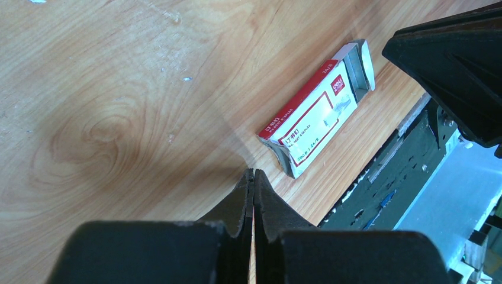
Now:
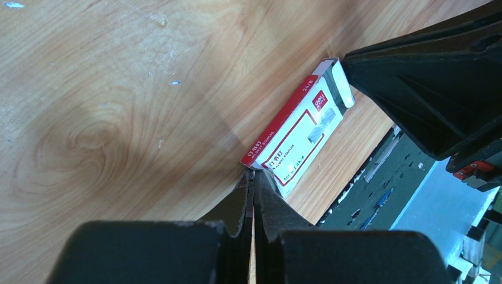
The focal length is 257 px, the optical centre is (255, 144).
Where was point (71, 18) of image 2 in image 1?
[90, 14]
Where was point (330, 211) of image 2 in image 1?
[333, 210]
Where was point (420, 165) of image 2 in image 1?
[424, 167]
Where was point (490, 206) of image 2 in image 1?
[492, 211]
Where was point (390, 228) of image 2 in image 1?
[392, 229]
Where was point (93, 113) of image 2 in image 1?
[108, 107]
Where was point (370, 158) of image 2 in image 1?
[375, 159]
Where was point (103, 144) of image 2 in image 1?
[116, 137]
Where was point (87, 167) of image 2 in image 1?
[100, 160]
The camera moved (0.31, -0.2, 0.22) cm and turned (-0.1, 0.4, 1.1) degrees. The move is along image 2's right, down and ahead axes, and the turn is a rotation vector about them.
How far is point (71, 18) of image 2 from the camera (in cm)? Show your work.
Match in image 1: (90, 14)
Lens distortion: small
Without the rotation = (90, 14) rotated by (0.1, -0.4, -1.1) degrees = (85, 16)
Parallax in x = 85 − 71 = 14 px
Pixels from centre = 85 − 255 = -170 px
Depth = (focal length × move right − pixels from centre × move ahead) / parallax = (257 × 0.31 − (-170) × 0.22) / 14 = (79.67 − (-37.4)) / 14 = 117.07 / 14 = 8.4 cm
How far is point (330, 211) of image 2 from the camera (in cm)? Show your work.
Match in image 1: (333, 210)
Lens distortion: small
Without the rotation = (333, 210) rotated by (0.1, -0.4, -1.1) degrees = (332, 208)
Parallax in y = 208 − 211 = -3 px, too small to triangulate
Estimated depth ≈ 21.7 cm
